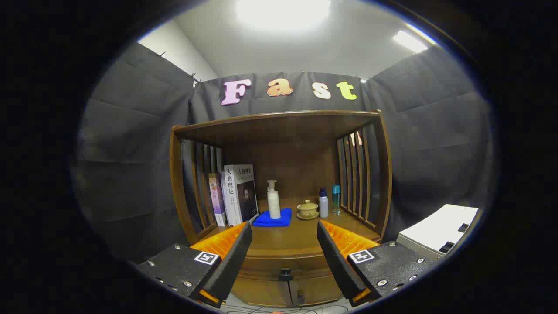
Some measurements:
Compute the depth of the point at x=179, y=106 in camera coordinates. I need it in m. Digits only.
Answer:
0.900
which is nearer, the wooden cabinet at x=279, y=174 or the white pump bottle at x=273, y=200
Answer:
white pump bottle
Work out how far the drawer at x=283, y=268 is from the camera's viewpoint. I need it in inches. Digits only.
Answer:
10.6
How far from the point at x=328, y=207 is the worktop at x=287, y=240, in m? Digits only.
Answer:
0.283
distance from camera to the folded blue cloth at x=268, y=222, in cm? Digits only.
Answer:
47.5
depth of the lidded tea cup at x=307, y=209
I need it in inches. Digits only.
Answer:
19.1
